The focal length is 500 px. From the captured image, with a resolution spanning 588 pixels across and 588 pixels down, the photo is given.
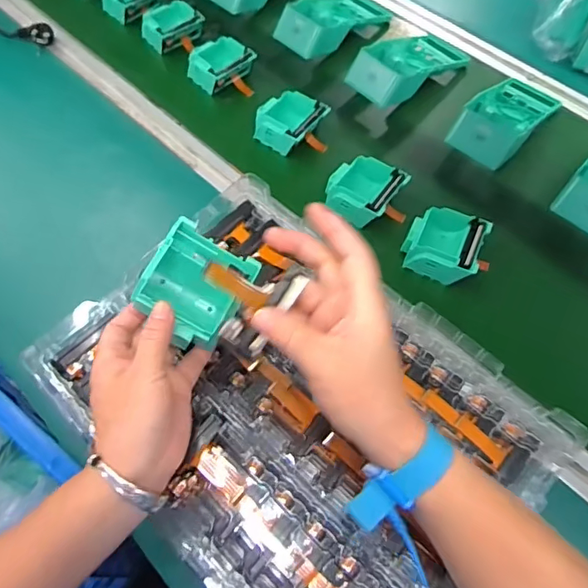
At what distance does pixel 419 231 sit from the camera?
0.55 metres

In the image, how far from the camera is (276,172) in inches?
27.43

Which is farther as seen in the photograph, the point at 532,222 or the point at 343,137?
the point at 343,137

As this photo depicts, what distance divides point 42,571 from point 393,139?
61.8 cm

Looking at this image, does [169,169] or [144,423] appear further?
[169,169]

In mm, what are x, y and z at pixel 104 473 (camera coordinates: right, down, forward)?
(-118, 112, 310)

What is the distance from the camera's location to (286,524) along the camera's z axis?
1.244ft

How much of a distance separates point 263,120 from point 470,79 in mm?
332

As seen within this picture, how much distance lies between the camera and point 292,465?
0.40 m

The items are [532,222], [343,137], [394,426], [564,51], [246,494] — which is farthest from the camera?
[564,51]

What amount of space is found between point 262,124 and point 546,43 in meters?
0.47

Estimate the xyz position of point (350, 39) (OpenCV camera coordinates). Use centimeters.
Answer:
(8.8, -39.5, 77.3)

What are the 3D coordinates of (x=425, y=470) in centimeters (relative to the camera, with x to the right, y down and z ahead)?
(7.9, 10.6, 29.8)

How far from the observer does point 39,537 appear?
29.5cm

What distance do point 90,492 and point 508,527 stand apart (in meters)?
0.26

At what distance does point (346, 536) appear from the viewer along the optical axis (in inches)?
14.72

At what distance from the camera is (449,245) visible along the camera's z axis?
1.851ft

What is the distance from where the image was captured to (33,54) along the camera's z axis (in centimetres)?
74.4

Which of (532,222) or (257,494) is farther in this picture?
(532,222)

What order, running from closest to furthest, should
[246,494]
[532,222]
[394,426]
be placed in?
[394,426] → [246,494] → [532,222]

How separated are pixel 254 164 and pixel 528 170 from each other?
37.0cm

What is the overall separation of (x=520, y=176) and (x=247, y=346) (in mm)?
500

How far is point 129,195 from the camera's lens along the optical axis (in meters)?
0.63
